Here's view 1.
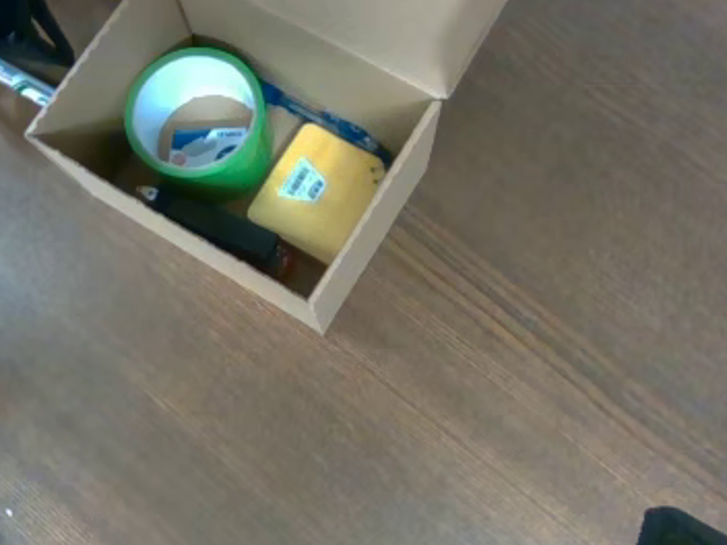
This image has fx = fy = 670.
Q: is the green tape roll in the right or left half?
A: left
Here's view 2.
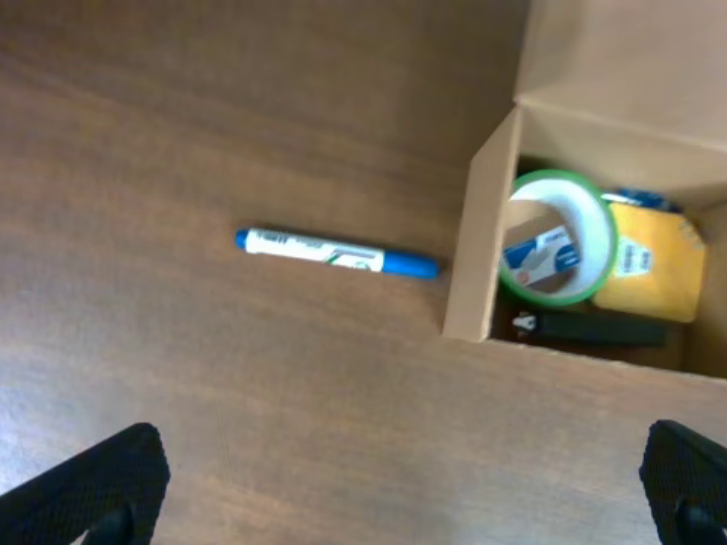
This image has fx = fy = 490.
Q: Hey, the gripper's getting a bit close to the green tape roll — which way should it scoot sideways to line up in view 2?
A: right
